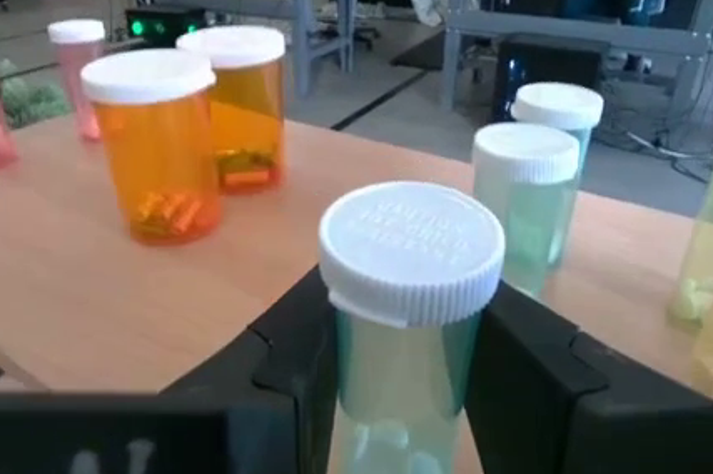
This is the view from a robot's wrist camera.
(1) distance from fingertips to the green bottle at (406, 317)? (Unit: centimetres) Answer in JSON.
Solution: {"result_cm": 3.1}
